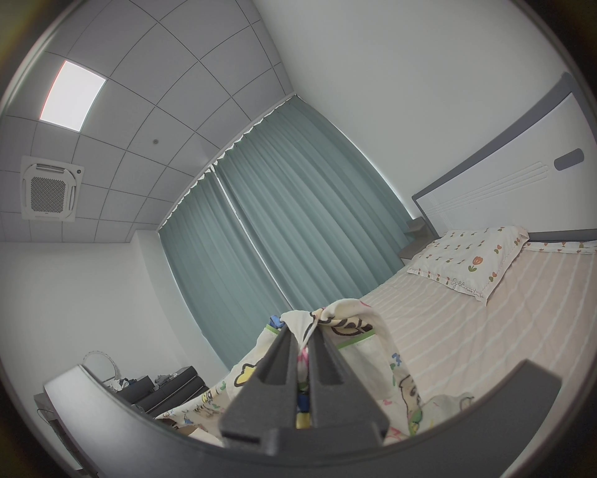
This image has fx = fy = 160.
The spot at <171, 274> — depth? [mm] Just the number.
2278

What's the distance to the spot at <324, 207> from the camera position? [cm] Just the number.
170.5

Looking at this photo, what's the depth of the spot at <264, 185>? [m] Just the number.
1.886

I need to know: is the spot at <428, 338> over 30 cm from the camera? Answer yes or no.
yes

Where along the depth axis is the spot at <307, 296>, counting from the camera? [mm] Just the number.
1738

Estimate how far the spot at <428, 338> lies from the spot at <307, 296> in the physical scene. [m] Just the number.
1.380

